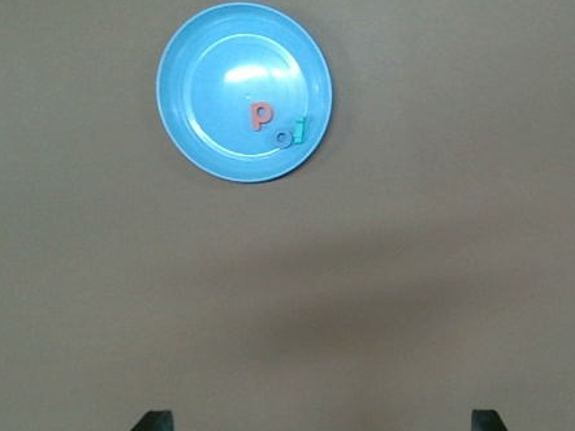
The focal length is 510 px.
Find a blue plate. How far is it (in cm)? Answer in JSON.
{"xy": [243, 86], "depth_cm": 58.7}
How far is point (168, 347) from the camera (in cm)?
65.6
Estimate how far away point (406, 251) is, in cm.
63.7
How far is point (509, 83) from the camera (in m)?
0.600
